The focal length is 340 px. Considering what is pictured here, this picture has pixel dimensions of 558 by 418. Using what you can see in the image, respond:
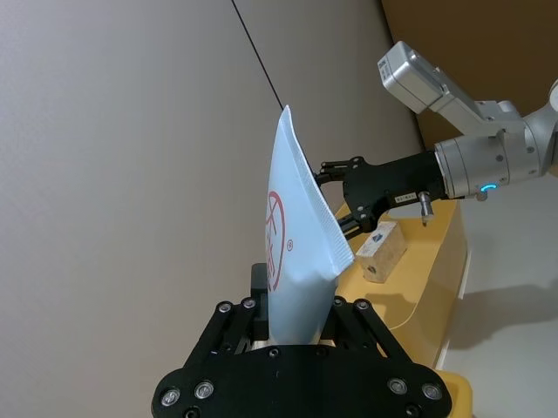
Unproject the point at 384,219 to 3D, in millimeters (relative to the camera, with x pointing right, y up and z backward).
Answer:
(198, -17, -642)

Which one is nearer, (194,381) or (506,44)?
(194,381)

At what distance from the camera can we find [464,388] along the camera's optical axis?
322 mm

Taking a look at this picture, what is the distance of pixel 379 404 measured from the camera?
0.10m

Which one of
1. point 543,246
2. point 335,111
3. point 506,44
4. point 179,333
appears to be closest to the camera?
point 179,333

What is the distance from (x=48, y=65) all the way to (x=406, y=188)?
0.35m

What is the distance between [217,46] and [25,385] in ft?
1.38

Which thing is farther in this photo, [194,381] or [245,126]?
[245,126]

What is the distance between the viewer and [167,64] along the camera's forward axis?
39.6cm

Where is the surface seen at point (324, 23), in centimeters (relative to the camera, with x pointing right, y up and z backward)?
(8.6, 34.9, -63.2)

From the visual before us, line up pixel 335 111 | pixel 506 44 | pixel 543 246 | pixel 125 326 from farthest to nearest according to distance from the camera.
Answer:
pixel 506 44 > pixel 335 111 > pixel 543 246 > pixel 125 326

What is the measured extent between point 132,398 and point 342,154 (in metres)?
0.51

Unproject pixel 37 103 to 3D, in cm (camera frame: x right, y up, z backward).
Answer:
(-21.4, 9.5, -30.1)

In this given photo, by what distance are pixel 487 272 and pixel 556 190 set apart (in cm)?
22.9

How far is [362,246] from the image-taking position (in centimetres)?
60.1

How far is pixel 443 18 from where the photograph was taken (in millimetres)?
748

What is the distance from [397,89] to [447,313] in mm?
344

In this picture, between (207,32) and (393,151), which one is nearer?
(207,32)

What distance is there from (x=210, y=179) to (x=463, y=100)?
0.949 ft

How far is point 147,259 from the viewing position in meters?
0.37

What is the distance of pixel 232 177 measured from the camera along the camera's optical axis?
461 millimetres

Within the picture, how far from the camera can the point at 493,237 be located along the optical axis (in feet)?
1.87

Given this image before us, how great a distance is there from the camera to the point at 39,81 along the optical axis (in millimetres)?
303
